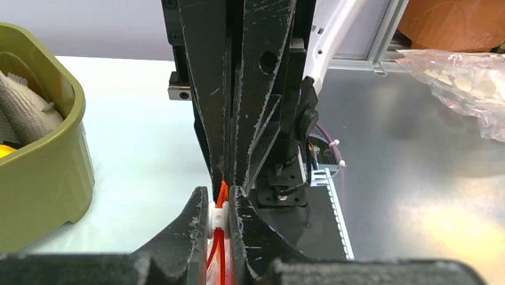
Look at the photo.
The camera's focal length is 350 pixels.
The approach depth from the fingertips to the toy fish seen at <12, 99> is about 26.6 centimeters.
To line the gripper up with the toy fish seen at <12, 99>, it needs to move 27.6 centimeters left.
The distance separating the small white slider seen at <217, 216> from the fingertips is 1.3 centimeters.
